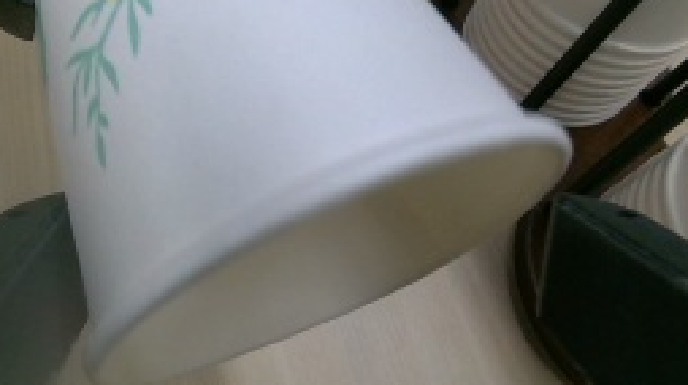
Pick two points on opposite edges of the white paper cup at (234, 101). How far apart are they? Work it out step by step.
True span ≈ 5.1 cm
Edges: (59, 126), (480, 66)
Span in pixels = sqrt((480 - 59)^2 + (126 - 66)^2) = 425 px
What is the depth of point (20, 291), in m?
0.069
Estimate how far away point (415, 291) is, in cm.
20.6
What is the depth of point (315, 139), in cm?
5.5
